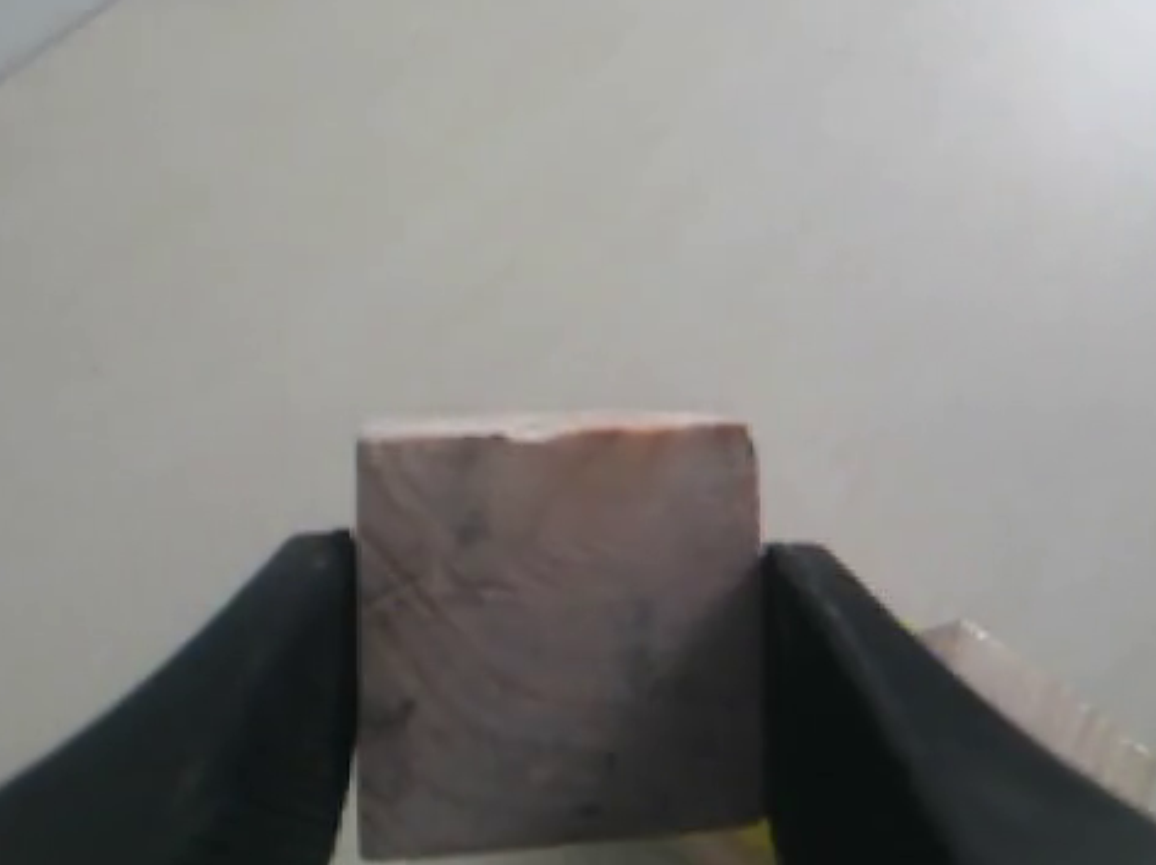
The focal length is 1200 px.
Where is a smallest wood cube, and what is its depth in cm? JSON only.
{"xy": [565, 604], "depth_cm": 10.0}
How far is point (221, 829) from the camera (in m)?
0.076
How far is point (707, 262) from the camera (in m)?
0.493
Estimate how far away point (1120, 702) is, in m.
0.446
